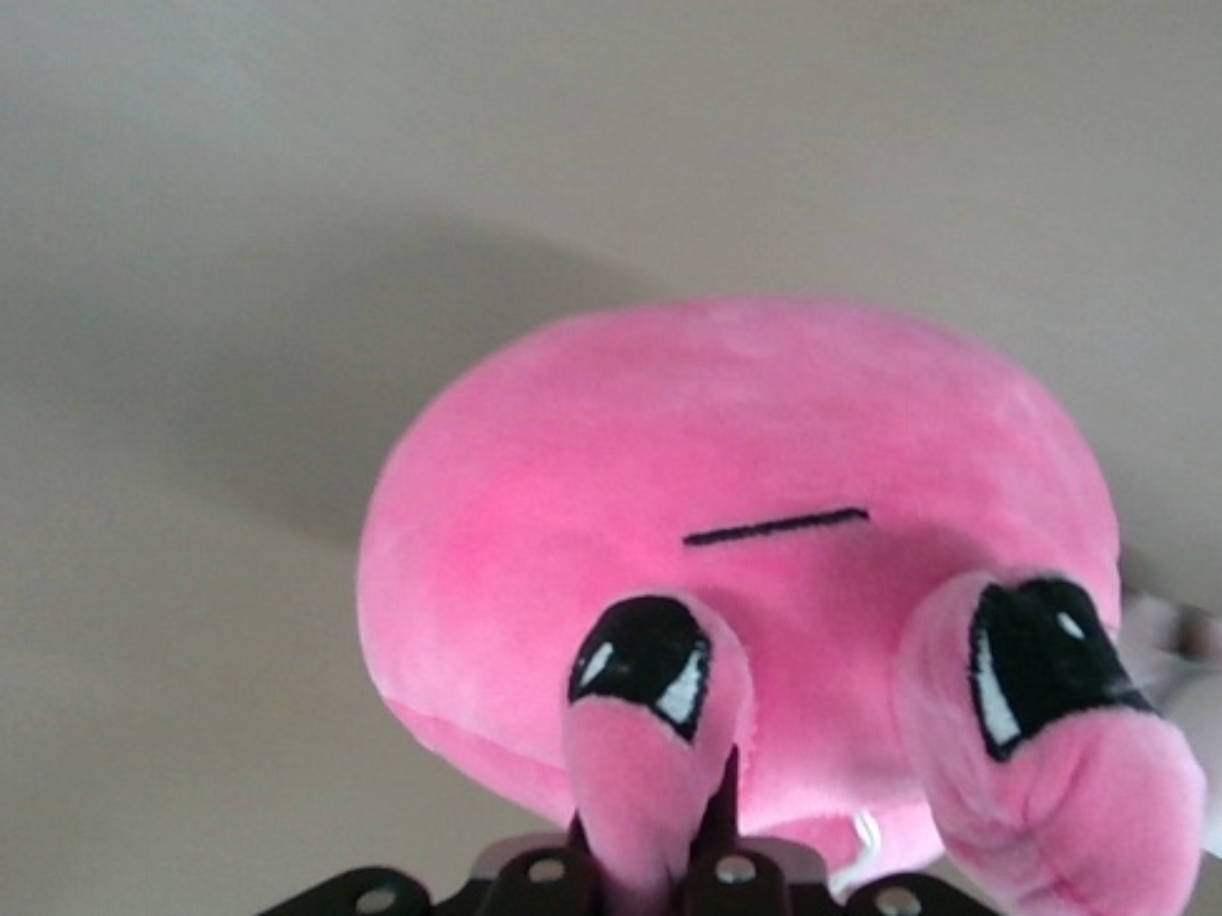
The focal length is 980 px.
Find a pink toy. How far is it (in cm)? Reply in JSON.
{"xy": [804, 533], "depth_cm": 18.4}
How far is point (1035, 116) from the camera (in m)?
0.458
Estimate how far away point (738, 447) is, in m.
0.191
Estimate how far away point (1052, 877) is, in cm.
13.8
